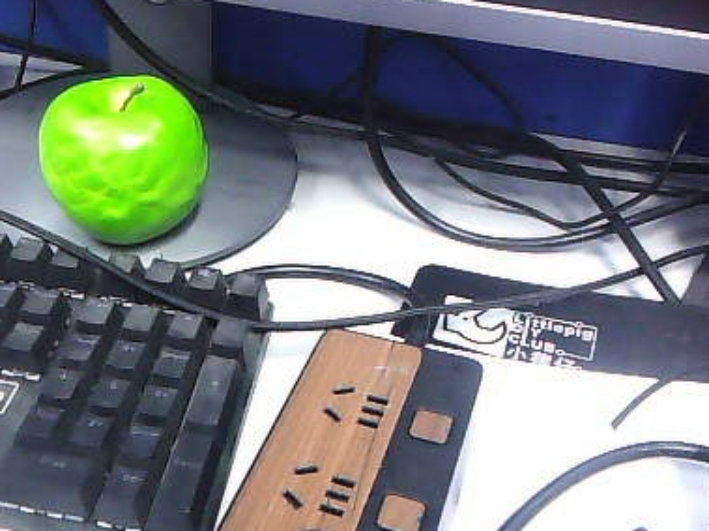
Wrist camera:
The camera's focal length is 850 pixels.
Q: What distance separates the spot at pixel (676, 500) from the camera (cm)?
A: The camera is 35.0 centimeters from the spot at pixel (676, 500).
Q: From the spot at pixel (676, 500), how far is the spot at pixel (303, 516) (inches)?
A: Roughly 6.1 inches.
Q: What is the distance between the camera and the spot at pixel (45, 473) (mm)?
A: 289 millimeters.
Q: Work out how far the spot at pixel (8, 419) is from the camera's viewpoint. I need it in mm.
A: 317 millimeters.
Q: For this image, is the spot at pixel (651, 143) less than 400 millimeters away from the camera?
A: No
